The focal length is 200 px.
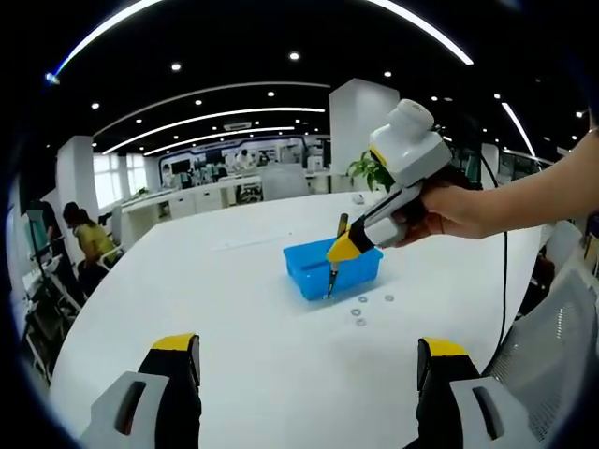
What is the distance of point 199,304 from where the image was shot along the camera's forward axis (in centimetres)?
32.0

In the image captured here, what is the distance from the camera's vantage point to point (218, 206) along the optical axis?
7.952 ft

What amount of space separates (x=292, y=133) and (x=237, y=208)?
4537 mm

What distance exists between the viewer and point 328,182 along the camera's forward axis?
3.964 meters

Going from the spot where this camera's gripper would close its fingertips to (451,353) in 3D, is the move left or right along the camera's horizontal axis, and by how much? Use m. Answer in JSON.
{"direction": "right", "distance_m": 0.068}

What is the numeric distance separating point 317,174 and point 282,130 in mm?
2633

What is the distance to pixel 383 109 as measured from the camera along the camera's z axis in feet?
8.563

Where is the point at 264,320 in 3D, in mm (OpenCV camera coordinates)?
(-72, 124, 290)

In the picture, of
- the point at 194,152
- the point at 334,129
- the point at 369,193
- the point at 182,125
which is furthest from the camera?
the point at 194,152

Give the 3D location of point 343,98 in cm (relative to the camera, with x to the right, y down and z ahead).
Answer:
(60.2, -255.6, 278.9)

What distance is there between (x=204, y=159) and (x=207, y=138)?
0.623m

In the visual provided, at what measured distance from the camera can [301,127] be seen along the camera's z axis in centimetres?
462.3

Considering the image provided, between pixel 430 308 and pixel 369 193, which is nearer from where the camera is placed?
pixel 430 308

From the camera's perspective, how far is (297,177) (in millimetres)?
1796

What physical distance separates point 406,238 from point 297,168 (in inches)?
68.84

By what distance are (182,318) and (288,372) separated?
8.50 inches

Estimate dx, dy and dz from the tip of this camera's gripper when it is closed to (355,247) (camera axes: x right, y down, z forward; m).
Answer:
(0.045, -0.053, 0.091)

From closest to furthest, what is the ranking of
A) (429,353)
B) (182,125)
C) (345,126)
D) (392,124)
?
(429,353) < (392,124) < (345,126) < (182,125)

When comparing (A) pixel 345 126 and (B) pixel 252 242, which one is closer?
(B) pixel 252 242

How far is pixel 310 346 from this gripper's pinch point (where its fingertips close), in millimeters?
151

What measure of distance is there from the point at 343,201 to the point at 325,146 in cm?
417.0

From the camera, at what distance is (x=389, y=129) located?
150mm

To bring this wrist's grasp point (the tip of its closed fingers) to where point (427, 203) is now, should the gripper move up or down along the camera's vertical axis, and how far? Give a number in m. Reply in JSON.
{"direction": "up", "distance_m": 0.095}

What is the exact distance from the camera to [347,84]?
2.542m

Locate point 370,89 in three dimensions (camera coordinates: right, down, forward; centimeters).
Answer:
(100.0, -255.1, 243.9)

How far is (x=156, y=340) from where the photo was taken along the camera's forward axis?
0.225 metres
